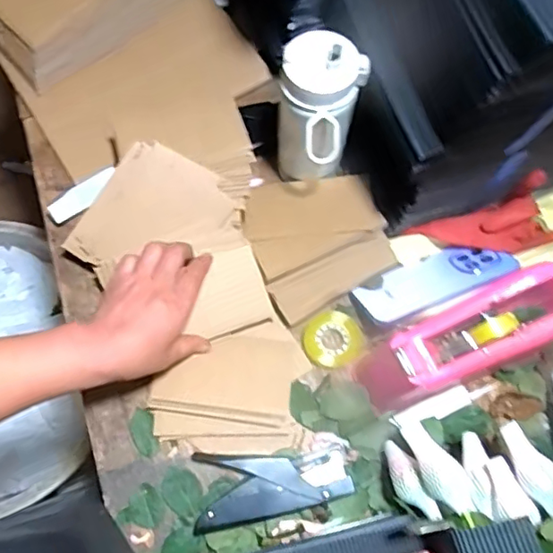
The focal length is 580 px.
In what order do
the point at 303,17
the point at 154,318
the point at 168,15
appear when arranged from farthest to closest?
the point at 168,15
the point at 303,17
the point at 154,318

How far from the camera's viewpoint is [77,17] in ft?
2.234

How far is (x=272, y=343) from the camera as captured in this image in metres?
0.603

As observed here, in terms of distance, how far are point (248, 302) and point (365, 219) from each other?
14.9 centimetres

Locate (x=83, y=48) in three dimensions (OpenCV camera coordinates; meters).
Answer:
(-0.236, -0.278, 0.690)

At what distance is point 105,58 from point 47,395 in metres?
0.441

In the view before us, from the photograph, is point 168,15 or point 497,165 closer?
point 497,165

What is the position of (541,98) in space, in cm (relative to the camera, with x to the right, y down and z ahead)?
(19.4, -13.0, 43.5)

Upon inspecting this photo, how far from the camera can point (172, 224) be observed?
2.000ft

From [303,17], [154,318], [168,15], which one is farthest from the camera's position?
[168,15]

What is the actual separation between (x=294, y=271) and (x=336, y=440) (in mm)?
175

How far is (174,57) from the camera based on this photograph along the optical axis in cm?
70.4

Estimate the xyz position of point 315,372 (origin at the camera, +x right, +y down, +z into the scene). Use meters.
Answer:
(0.040, 0.100, 0.603)

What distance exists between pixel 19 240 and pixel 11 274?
0.073m

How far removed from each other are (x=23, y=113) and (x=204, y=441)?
46.5cm

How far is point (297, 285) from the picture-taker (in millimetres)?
604

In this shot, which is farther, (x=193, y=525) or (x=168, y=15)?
(x=168, y=15)

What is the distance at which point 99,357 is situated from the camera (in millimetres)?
475

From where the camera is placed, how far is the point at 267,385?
59.7 cm

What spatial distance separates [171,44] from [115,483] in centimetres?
51.3

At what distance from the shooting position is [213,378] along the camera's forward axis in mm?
591

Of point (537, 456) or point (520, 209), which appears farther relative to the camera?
point (520, 209)

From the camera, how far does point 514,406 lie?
597 millimetres
